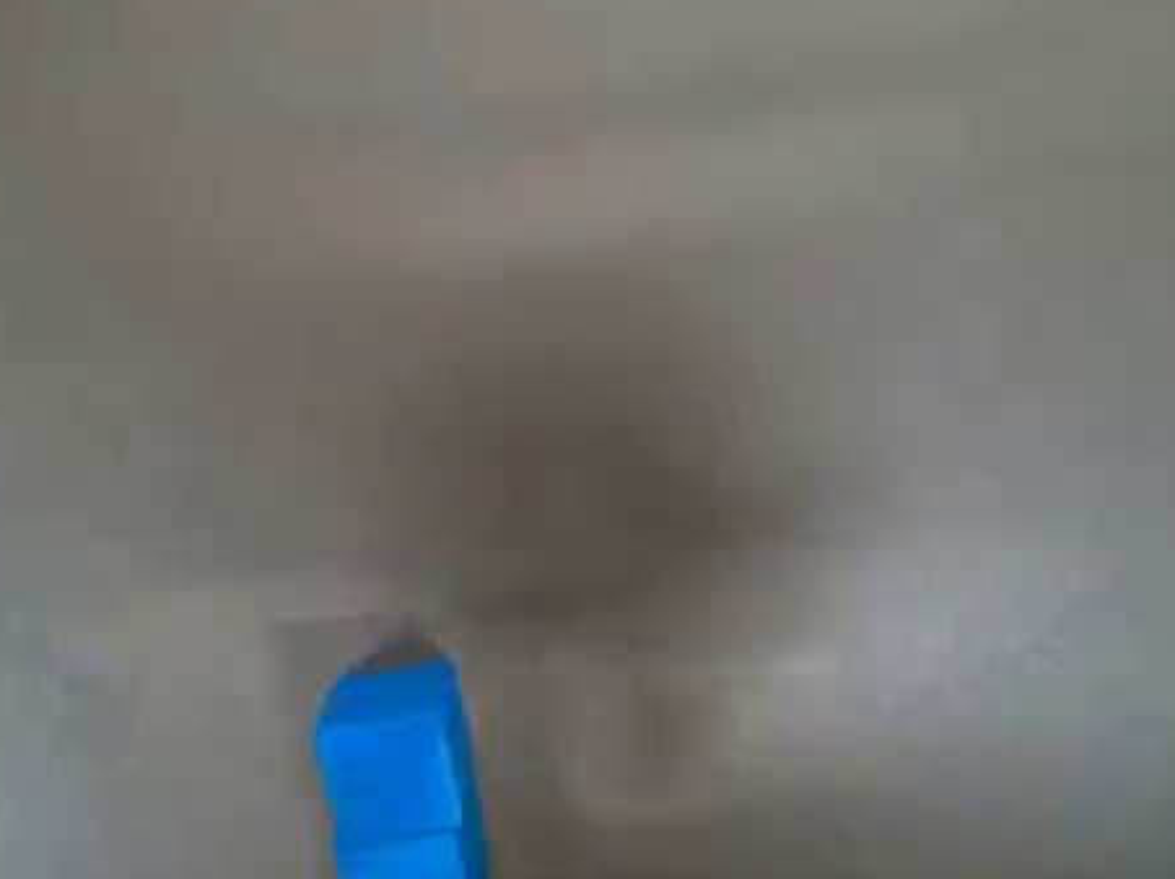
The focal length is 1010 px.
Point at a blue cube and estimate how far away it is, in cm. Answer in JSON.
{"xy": [392, 732], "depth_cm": 13.9}
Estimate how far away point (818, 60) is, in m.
0.13
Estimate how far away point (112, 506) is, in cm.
15.6
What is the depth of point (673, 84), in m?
0.13
